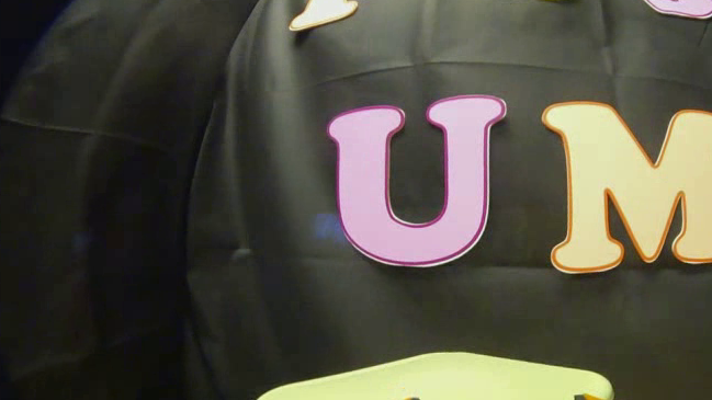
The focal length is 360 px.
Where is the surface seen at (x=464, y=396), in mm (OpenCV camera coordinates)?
(57, 137, 175)

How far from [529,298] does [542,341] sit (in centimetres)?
8.4

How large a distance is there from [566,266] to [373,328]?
33.2cm

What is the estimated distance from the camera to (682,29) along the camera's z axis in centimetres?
37.2

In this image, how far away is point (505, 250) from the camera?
0.47 meters

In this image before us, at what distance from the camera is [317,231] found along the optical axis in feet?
1.94

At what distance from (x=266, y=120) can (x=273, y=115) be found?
0.74 inches

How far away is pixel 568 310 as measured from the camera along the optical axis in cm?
41.8

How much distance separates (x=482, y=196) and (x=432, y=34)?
347 mm

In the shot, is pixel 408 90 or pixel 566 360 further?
pixel 408 90

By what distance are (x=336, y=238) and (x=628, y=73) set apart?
0.59 meters

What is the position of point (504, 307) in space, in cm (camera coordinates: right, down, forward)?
(21.6, 18.4, 46.2)

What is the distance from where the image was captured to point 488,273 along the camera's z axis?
1.565 ft

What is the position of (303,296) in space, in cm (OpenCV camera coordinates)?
(-10.2, 18.5, 59.5)

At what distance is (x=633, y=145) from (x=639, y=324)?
331 mm

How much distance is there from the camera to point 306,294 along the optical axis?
0.59 meters

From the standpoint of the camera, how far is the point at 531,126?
472mm

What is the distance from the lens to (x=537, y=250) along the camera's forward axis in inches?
17.75

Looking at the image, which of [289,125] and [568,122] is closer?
[568,122]

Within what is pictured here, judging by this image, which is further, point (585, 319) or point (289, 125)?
point (289, 125)

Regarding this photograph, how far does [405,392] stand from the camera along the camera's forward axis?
7.77 inches
